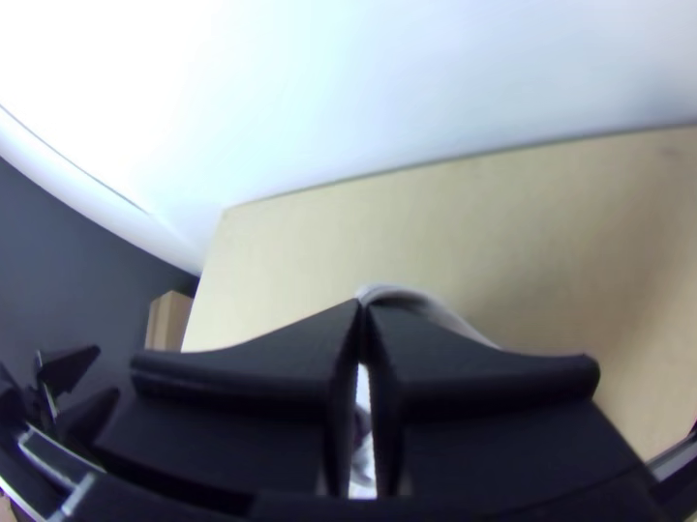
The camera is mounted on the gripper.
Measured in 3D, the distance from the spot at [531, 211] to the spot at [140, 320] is 67.2in.
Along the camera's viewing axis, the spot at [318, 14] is 11.6in out.
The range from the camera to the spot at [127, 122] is 20.6in.
